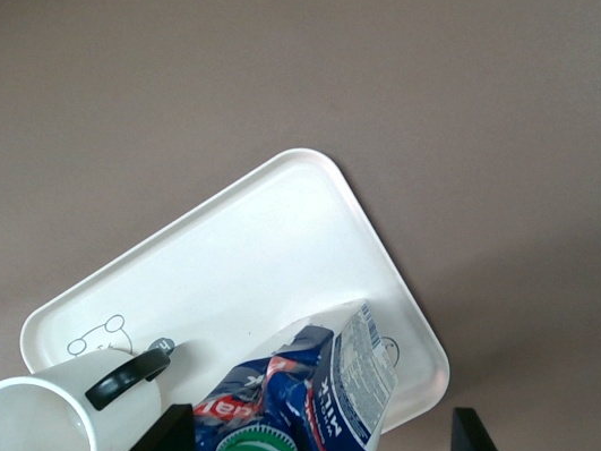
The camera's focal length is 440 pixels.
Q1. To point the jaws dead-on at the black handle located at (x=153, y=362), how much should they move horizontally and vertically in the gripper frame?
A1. left by 13.4 cm and down by 3.2 cm

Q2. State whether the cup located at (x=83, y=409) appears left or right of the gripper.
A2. left

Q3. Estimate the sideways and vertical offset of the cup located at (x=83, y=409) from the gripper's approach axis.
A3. left by 16.2 cm and down by 4.9 cm

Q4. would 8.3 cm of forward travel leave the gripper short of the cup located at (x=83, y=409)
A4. yes

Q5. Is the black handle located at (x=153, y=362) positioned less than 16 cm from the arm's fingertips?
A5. no

